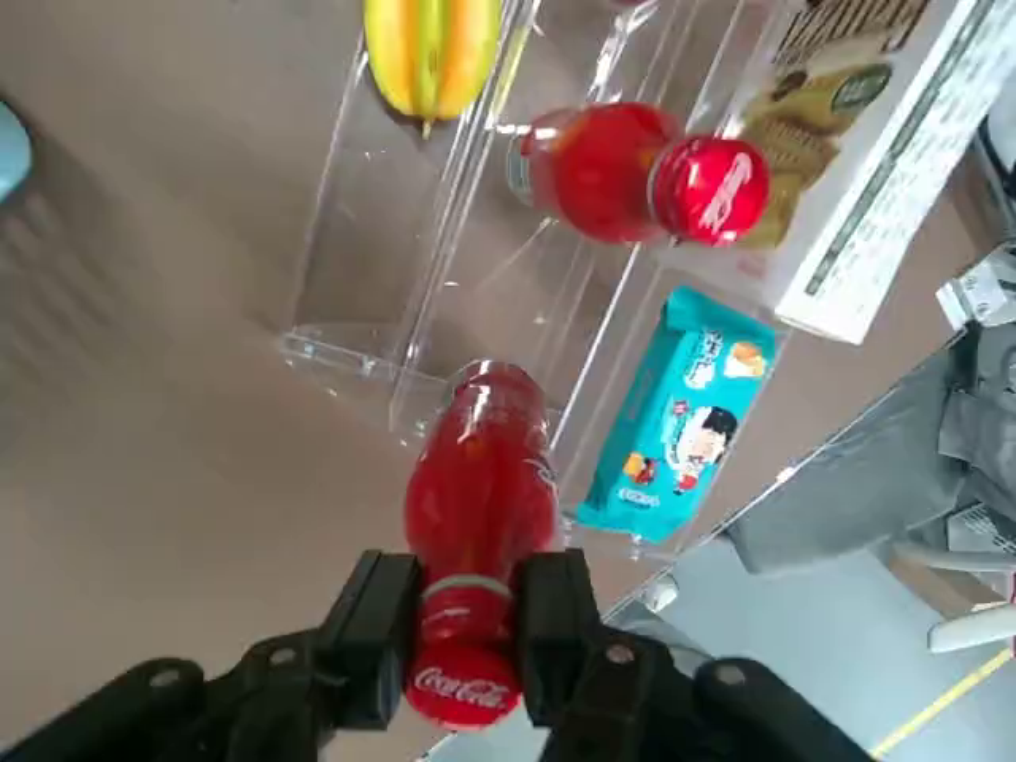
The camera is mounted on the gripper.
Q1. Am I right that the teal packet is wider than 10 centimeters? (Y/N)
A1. N

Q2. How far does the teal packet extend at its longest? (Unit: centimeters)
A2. 11.6

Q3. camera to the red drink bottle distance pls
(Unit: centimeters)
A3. 15.5

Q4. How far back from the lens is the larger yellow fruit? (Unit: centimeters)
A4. 30.7

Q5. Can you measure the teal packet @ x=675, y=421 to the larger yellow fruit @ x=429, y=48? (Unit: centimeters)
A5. 22.1

